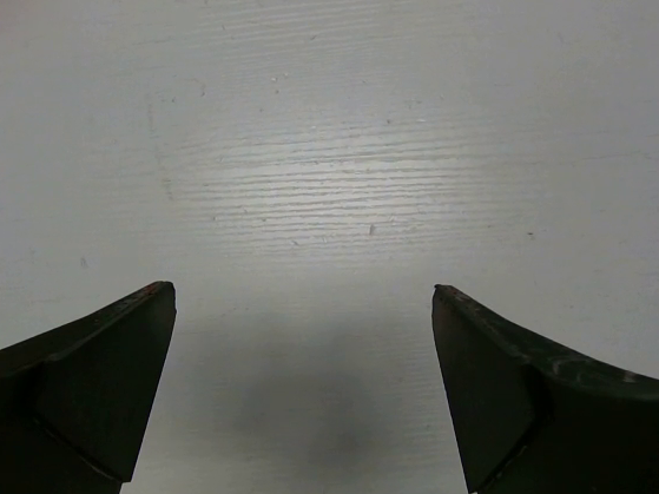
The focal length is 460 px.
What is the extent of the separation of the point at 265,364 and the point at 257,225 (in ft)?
0.259

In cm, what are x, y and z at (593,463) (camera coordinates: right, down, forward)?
(3.6, 3.0, 6.4)

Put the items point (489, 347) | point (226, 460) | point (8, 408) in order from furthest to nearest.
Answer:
point (226, 460) > point (489, 347) > point (8, 408)

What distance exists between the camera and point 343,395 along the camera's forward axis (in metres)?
0.261

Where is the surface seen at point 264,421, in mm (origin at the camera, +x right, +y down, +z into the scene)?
(-37, 98, 260)

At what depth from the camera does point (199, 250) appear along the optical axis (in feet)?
0.860

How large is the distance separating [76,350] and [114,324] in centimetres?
1.7

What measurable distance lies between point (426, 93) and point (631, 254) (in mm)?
148

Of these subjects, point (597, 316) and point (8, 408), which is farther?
point (597, 316)

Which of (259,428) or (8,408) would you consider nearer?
(8,408)

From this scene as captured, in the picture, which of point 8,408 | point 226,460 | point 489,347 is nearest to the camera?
point 8,408

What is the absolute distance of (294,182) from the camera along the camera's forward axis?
0.264 m

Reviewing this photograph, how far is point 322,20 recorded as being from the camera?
0.872ft

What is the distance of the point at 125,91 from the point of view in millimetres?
264

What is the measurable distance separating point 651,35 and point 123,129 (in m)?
0.309

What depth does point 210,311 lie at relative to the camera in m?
0.262

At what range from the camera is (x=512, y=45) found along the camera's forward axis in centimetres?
26.6

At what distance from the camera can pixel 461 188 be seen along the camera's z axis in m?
0.264

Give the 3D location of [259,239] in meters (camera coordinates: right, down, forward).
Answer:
(-0.040, -0.004, 0.263)

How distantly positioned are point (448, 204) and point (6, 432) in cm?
23.2

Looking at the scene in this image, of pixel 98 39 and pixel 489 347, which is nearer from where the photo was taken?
pixel 489 347

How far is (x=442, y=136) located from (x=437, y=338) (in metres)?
0.154

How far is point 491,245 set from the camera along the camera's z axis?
264 millimetres
